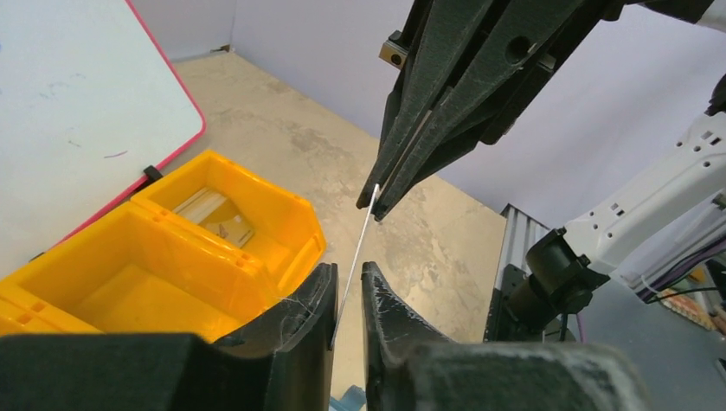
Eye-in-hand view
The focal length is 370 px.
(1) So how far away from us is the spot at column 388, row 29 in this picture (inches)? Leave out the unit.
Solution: 27.5
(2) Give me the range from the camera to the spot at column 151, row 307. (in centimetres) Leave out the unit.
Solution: 36.0
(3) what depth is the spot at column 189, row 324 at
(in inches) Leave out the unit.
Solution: 14.3
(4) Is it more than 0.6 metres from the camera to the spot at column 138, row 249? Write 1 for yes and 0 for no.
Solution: 0
